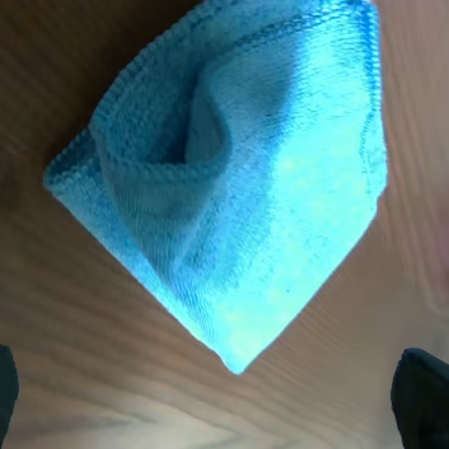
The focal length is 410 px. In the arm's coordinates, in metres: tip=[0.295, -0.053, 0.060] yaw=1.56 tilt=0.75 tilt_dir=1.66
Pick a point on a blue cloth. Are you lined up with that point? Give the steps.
Blue cloth: pixel (218, 176)
Spot straight below the gripper: (54, 255)
Gap right in the picture: about 0.031 m
Gap up in the picture: about 0.034 m
Picture right, in the arm's axes = (cos(yaw), sin(yaw)) = (cos(1.56), sin(1.56)) = (0.011, 1.000)
Picture up, in the arm's axes = (-sin(yaw), cos(yaw)) = (-1.000, 0.011)
Move = gap right * picture right + gap up * picture up = 0.031 * (0.011, 1.000) + 0.034 * (-1.000, 0.011) = (-0.034, 0.031) m
Target = tip + move = (0.295, -0.053) + (-0.034, 0.031) = (0.261, -0.022) m
Length of the move = sqrt((-0.034)^2 + 0.031^2) = 0.046 m
Lined up (within 0.02 m)? 0.046 >= 0.02, so no
